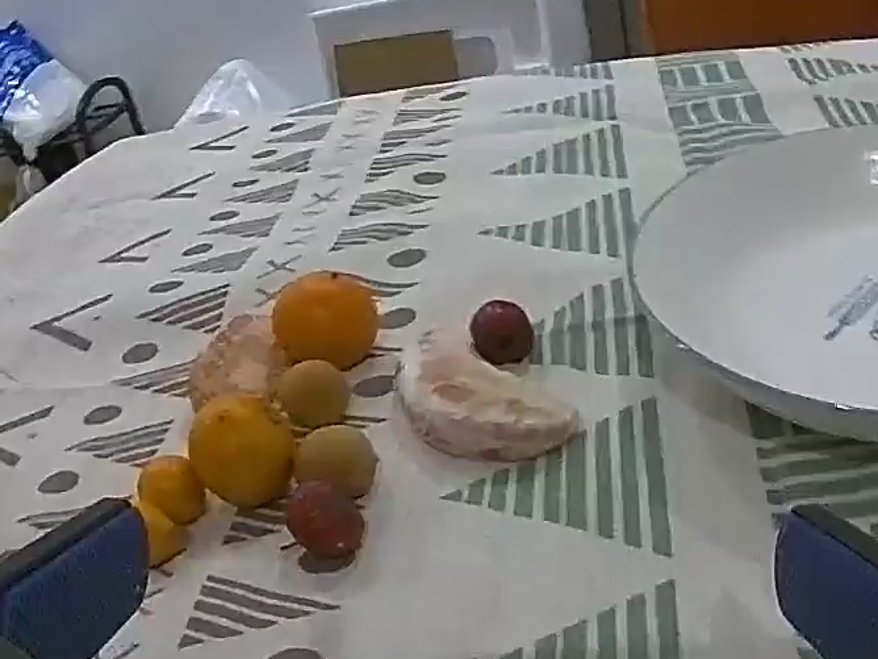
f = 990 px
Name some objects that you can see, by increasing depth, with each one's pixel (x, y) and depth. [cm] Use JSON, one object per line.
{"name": "red grape", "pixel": [322, 518], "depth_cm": 29.3}
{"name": "orange fruit", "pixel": [166, 539], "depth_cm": 30.5}
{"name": "orange fruit", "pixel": [241, 450], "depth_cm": 31.7}
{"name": "orange fruit", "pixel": [171, 484], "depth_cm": 32.1}
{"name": "peeled pomelo segment", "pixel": [462, 404], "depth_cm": 32.8}
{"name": "red grape", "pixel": [501, 332], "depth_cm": 37.1}
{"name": "orange fruit", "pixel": [331, 317], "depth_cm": 38.5}
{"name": "peeled pomelo segment", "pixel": [242, 355], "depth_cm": 39.3}

